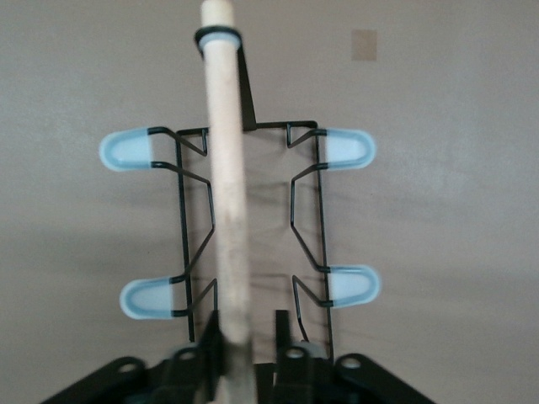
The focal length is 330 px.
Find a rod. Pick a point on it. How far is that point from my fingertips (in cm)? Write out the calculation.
Where the fingertips would meet: pixel (251, 328), depth ≈ 16.4 cm
Rod: pixel (220, 50), depth ≈ 12.9 cm
Ahead = object depth − fingertip depth = 12.9 − 16.4 = -3.5 cm
Right of the fingertips ≈ -1.0 cm
Down from the fingertips ≈ -12.4 cm
Total distance = √(ahead² + right² + down²) = √((-3.5)² + (-1.0)² + (-12.4)²) = 12.9 cm
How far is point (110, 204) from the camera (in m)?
0.31
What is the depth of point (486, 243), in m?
0.31
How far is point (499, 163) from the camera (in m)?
0.30
